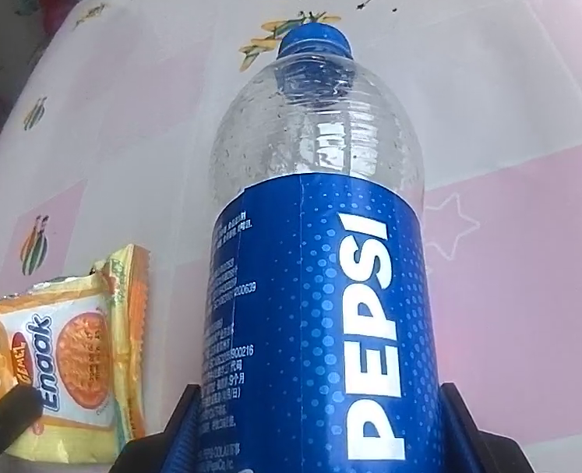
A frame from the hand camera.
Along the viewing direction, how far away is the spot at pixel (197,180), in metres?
It's 0.230 metres away.
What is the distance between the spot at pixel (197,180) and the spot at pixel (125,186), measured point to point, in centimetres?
About 5.3 centimetres apart.
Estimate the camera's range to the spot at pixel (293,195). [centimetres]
11.4 centimetres or so.
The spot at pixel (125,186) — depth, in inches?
About 10.1 inches.
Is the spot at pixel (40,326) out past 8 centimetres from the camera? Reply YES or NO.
YES
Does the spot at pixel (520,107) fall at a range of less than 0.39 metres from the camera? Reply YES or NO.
YES
